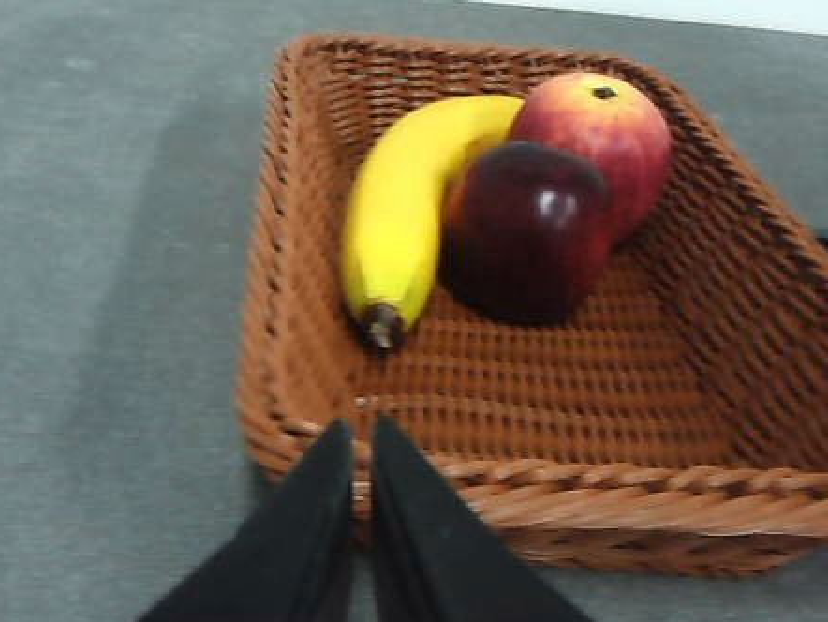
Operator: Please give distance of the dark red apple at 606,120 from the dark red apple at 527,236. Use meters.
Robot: 0.070 metres
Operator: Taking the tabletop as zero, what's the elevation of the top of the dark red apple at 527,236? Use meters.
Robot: 0.071 metres
